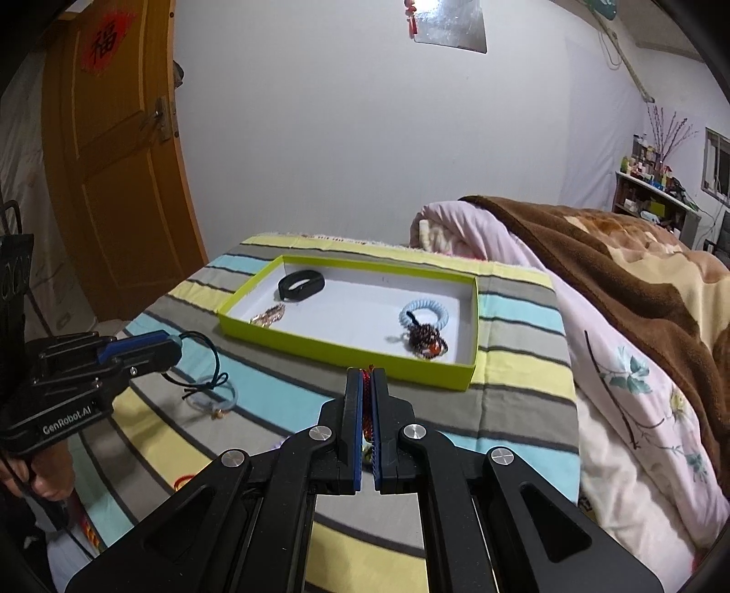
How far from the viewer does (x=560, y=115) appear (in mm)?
1057

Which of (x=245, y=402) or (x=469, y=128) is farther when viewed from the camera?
(x=469, y=128)

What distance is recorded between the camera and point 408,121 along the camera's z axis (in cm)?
109.7

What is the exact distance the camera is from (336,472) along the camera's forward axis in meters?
0.07

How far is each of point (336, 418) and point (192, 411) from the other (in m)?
0.21

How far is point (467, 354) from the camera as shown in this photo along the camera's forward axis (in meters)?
0.27

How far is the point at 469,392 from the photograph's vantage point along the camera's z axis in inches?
9.14

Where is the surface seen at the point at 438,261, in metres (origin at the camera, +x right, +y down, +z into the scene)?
(0.116, -0.071, 0.425)

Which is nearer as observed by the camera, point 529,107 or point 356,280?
point 356,280

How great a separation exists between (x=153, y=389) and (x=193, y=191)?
130.1 cm

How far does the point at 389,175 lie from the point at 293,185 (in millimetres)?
466

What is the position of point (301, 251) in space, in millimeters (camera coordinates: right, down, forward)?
(-110, -98, 484)

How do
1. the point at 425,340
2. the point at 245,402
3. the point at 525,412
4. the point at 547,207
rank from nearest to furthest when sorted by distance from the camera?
the point at 525,412, the point at 245,402, the point at 425,340, the point at 547,207

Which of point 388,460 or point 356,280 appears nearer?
point 388,460

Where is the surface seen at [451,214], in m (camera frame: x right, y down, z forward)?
(0.215, -0.227, 0.645)

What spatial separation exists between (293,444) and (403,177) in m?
1.39

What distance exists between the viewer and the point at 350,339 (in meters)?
0.30

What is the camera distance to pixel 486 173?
4.199 feet

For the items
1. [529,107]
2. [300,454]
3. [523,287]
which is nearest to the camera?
[300,454]

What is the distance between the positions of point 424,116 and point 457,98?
20.9 cm

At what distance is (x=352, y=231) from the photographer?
4.624 feet

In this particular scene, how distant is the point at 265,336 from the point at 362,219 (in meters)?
1.20

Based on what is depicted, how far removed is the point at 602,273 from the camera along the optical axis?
0.43m
